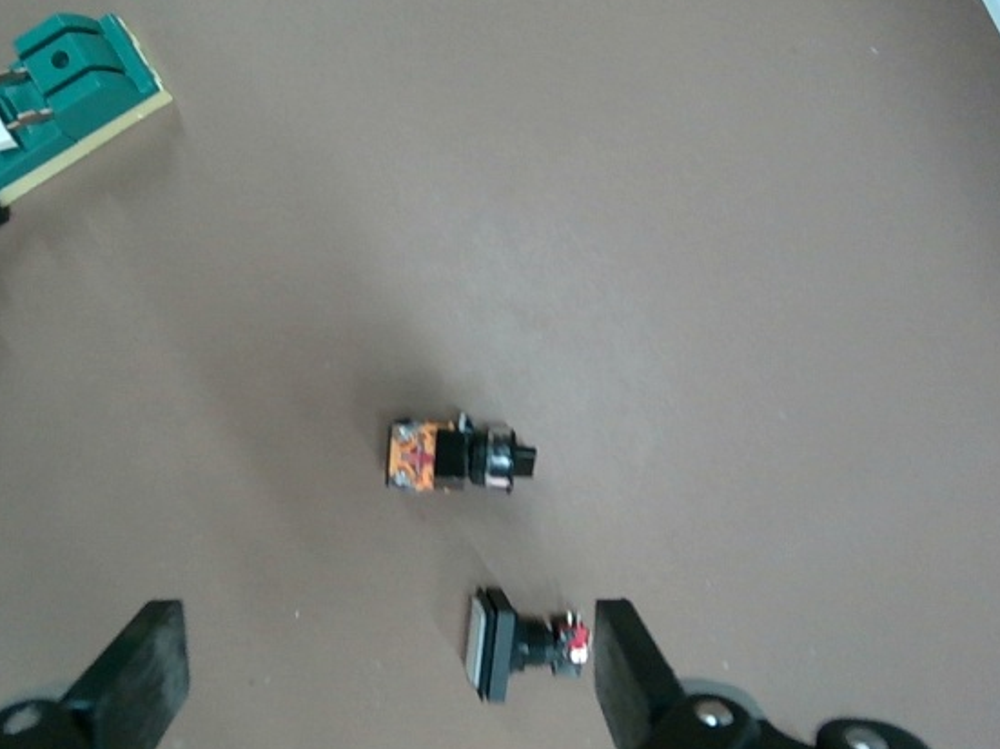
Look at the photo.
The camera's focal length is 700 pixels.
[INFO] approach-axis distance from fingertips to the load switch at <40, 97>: 21 centimeters
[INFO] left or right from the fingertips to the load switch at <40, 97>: left
